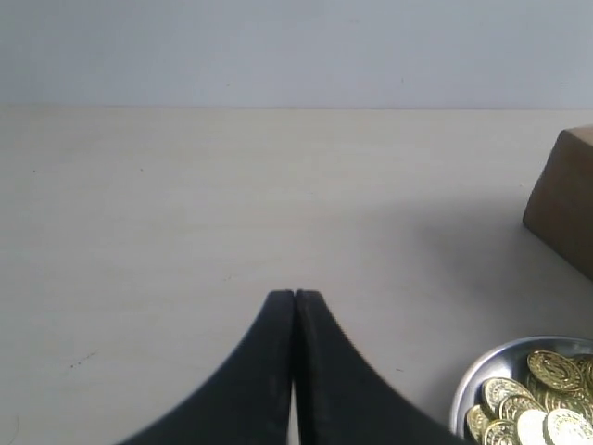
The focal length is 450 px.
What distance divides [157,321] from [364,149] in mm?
336

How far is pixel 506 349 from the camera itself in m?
0.308

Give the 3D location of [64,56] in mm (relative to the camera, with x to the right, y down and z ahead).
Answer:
(-299, -189, 598)

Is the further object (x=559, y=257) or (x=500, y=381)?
(x=559, y=257)

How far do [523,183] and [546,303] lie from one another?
0.191 meters

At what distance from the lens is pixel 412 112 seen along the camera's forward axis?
67.2cm

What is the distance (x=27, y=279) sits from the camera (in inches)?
14.36

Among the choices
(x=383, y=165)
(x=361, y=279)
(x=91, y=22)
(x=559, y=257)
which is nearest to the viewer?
(x=361, y=279)

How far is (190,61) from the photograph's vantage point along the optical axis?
0.616 m

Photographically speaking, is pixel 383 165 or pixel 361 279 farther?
pixel 383 165

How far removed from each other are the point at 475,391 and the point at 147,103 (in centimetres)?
54.4

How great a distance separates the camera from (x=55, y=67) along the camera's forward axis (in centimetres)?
60.6

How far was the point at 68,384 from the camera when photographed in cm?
29.3

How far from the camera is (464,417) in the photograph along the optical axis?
27.5cm

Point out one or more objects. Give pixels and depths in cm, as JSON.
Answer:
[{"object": "plate", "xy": [477, 375], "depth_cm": 29.3}]

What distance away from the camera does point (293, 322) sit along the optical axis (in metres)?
0.097

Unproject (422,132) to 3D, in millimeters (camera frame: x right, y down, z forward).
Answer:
(172, -94, 620)

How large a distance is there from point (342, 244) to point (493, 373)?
0.530ft
